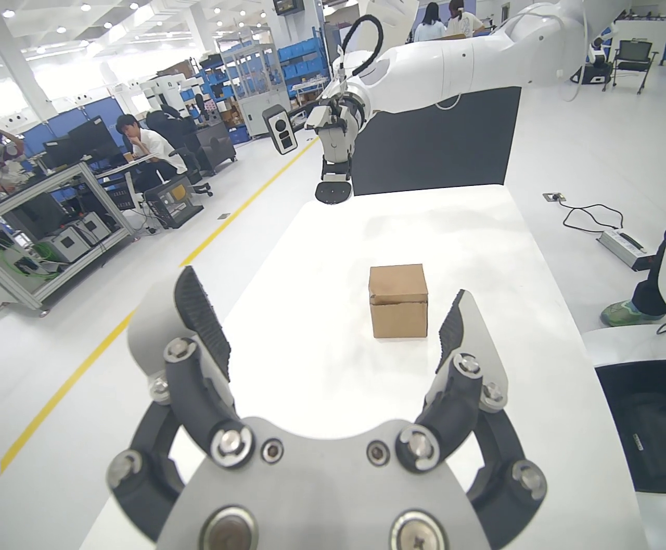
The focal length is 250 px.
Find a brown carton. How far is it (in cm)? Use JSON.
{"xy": [398, 291], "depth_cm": 33.9}
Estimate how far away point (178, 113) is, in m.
3.642
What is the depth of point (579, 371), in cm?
28.6
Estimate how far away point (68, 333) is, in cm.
175.0
